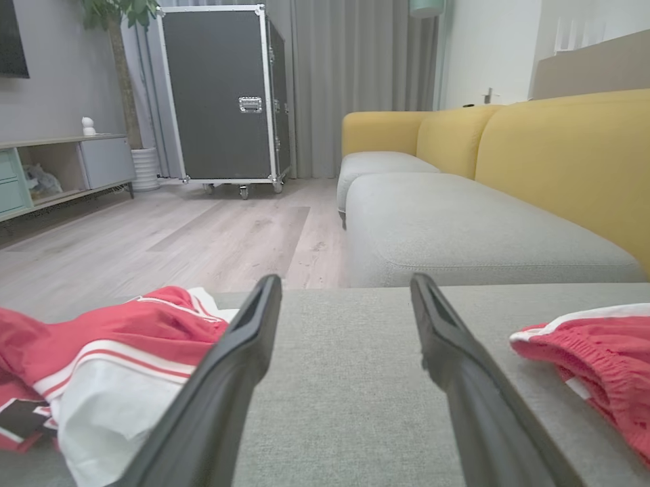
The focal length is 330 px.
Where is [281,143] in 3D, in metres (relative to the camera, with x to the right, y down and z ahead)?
(-0.372, -0.862, 2.931)

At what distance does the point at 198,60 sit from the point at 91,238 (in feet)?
4.616

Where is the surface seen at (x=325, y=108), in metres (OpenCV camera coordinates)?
(0.010, -1.425, 3.563)

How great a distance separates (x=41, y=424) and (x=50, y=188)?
2588mm

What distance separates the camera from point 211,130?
252.9cm

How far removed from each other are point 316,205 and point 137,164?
1.674 m

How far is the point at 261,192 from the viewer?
2.976m

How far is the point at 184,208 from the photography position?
244.2 cm

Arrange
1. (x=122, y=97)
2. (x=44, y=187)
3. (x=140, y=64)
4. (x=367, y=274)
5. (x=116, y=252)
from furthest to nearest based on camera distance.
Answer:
(x=140, y=64) → (x=122, y=97) → (x=44, y=187) → (x=116, y=252) → (x=367, y=274)

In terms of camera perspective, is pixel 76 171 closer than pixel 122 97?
Yes

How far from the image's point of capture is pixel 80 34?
267.9 cm

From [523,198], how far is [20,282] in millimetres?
1981

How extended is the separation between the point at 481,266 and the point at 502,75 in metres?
1.907

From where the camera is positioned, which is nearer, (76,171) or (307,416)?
(307,416)

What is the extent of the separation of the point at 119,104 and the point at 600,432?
3.875 meters

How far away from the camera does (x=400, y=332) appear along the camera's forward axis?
1.062ft

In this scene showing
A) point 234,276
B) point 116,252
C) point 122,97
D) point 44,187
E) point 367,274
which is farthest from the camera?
point 122,97

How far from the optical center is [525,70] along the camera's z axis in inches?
66.92

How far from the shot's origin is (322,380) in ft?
0.870

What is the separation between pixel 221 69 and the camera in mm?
2394

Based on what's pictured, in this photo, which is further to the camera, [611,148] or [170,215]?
[170,215]

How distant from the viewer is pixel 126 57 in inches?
123.82

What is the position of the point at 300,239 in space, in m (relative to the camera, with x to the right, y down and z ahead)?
(-0.125, -0.022, 1.782)
